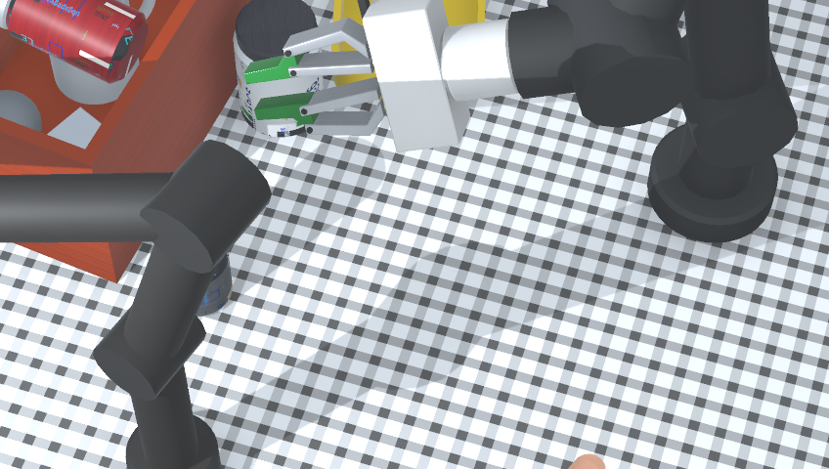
Q: Work out how far the surface at <212, 224> is from the camera's viewpoint. In m, please. Answer in JSON.
A: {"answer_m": 1.20}
Q: Which has more distance from the camera: the surface at <229, 74> or the surface at <311, 104>? Answer in JSON.
A: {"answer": "surface at <229, 74>"}
Q: What's the distance to the surface at <37, 249> from the camera position in m? Answer in JSON.
A: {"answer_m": 1.71}
Q: Quick one: depth of the surface at <151, 138> in m? Answer in JSON.
A: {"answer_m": 1.65}
Q: How far off is the surface at <210, 431> from whoever took this picture in m? Answer in JSON.
A: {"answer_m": 1.59}
Q: the surface at <223, 271> further than 1.1 m from cam
Answer in JSON.
A: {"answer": true}
